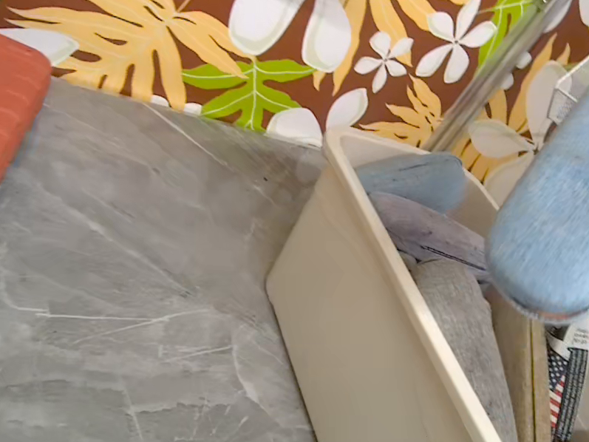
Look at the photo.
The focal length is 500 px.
**Question:** What's the distance from my viewpoint to point [573, 24]? Reply in plain English.
**Answer:** Roughly 74.4 cm from the viewpoint.

**Question:** What distance separates point [133, 262] from the camera? Reply in plain English.
**Answer:** It's 46.5 cm away.

**Question:** Tell me which of point [548, 330] and point [151, 70] sits nearer to the lens. Reply in plain English.
**Answer:** That's point [548, 330].

